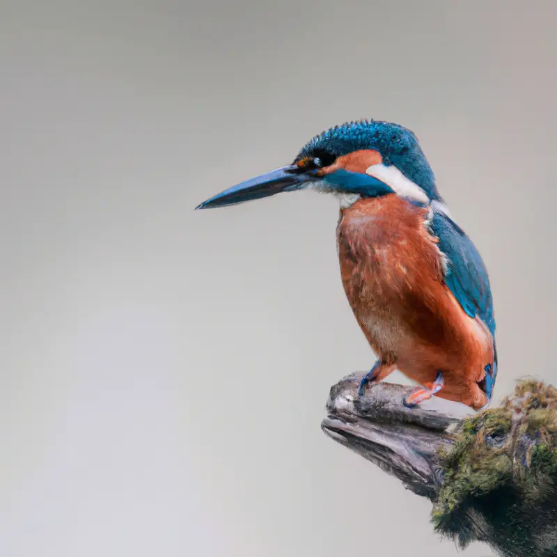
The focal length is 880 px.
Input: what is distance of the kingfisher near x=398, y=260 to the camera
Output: Somewhere near 11 in.
